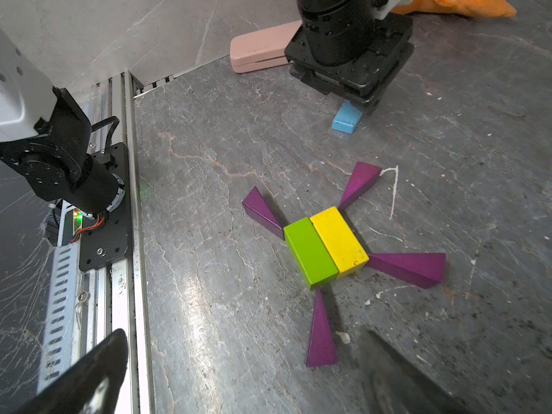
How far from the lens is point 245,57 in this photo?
40.0 centimetres

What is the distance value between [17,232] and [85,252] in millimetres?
151

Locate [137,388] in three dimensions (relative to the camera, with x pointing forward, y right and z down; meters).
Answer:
(0.217, -0.140, 0.170)

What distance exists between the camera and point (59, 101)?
216 mm

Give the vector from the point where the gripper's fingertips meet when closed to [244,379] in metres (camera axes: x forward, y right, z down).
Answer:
(0.121, -0.019, 0.100)

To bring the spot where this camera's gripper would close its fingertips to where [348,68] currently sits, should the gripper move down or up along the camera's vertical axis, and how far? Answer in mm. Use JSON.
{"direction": "up", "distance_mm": 170}

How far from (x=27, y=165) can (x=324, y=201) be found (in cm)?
31.6

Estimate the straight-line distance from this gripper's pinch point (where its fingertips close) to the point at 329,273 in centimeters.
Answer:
14.4

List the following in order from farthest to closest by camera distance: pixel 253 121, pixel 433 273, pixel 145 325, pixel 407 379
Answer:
pixel 253 121, pixel 145 325, pixel 433 273, pixel 407 379

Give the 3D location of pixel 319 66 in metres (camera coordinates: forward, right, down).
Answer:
(0.233, 0.040, -0.127)

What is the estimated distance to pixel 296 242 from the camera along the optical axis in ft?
0.788

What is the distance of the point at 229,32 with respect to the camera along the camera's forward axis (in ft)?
1.673

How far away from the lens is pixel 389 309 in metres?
0.235

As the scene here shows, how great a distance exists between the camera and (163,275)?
0.869ft

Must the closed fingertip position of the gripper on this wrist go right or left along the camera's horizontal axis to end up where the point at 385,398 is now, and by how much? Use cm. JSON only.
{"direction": "right", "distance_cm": 4.9}

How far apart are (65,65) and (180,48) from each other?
0.235m

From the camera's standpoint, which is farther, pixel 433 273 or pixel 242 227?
pixel 242 227

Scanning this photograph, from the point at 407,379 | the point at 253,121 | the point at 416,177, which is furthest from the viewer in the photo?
the point at 253,121

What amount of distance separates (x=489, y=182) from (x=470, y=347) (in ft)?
0.536

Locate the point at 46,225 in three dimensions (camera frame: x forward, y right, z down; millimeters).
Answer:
(310, -348, 26)

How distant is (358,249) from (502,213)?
15.7cm

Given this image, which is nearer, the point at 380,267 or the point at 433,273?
the point at 433,273

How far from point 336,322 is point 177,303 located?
16.9 cm

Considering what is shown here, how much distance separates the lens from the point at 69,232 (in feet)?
0.978

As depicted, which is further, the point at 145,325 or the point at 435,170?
the point at 435,170

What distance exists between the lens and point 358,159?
1.023 feet

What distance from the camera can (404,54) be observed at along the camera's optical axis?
0.773 ft
